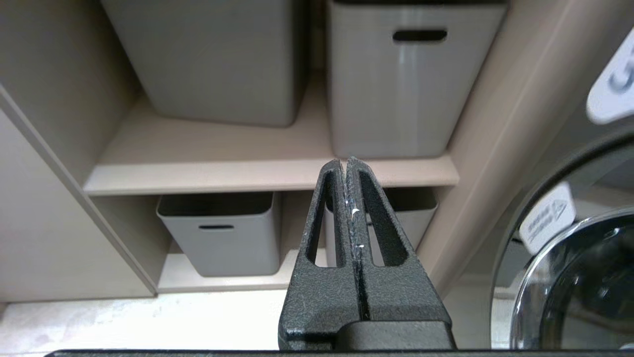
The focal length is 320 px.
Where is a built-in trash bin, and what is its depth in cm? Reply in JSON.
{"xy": [408, 45], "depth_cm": 46.5}
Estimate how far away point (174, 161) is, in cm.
64.9
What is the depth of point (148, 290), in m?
0.85
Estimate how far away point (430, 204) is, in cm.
73.6
